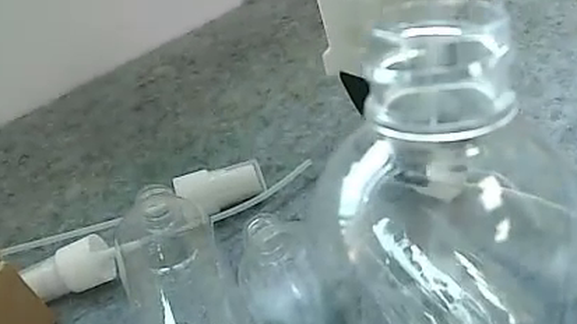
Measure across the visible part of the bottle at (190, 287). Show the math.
Physical size ≈ 4.5 cm
Edges: (130, 303), (230, 277)
Size in pixels = √((230 − 130)² + (303 − 277)²) = 103 px
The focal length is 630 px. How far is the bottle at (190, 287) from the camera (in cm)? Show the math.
Depth = focal length × physical size / size in pixels = 630 × 4.5 / 103 = 27.5 cm
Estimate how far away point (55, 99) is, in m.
0.42
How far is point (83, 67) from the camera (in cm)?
42.9
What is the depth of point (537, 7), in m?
0.38
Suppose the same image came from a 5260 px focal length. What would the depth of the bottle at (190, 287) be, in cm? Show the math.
Depth = focal length × physical size / size in pixels = 5260 × 4.5 / 103 = 229.8 cm
